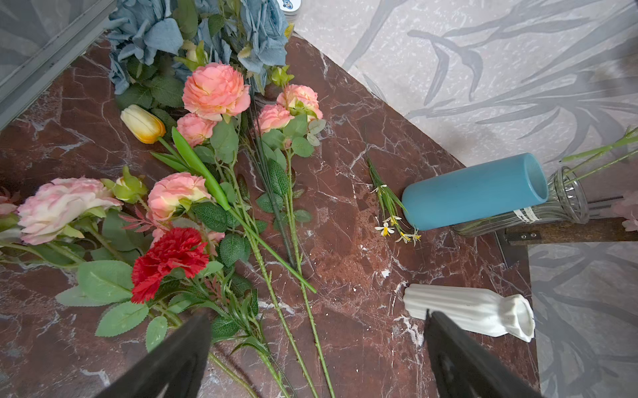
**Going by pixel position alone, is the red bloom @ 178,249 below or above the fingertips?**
The red bloom @ 178,249 appears above the fingertips in the 2D image.

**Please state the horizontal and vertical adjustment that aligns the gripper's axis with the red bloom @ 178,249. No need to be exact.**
You'd move 13 cm left and 5 cm down.

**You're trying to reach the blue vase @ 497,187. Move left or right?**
My answer: right.

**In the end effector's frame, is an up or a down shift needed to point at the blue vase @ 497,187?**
Move down.

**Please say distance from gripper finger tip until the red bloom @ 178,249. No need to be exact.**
Around 18 cm, I'd say.

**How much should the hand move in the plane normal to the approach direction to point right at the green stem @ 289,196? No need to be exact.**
Go 5 cm left and 7 cm down.

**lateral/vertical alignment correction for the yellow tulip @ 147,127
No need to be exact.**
Shift 20 cm left and 4 cm up.

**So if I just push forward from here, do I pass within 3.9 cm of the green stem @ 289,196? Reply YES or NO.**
NO

